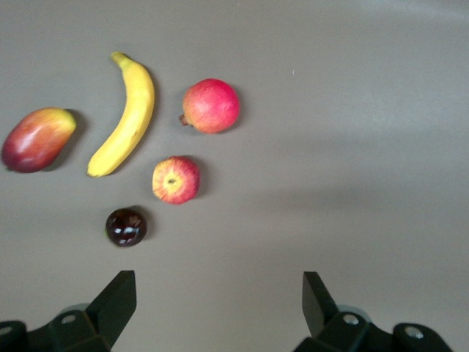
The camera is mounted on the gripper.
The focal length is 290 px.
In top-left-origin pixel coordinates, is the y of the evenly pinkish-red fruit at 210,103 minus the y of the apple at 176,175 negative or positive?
negative
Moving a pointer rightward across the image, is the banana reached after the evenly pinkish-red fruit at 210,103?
no
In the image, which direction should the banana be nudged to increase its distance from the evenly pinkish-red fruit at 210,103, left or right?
left
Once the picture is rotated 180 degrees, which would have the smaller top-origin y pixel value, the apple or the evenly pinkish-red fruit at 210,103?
the apple
